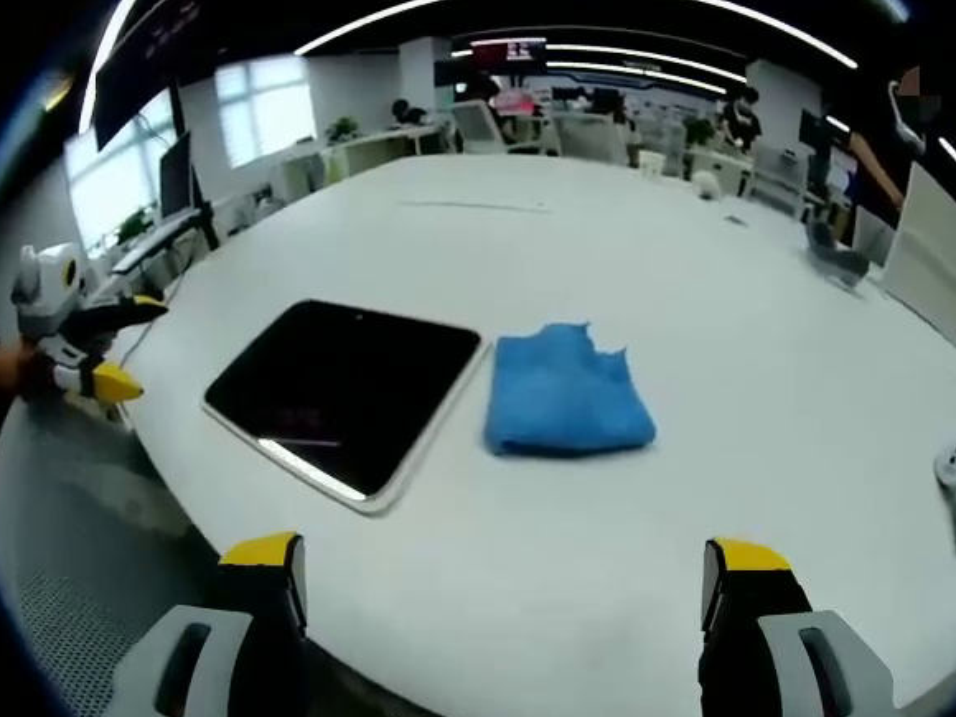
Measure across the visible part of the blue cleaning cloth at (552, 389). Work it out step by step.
Physical span: about 9.5 cm
Opposite edges: (491, 388), (634, 391)
Apparent span = sqrt((634 - 491)^2 + (391 - 388)^2) = 143 px
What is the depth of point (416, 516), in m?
0.178
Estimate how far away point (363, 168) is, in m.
3.319
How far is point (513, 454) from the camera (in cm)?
20.4
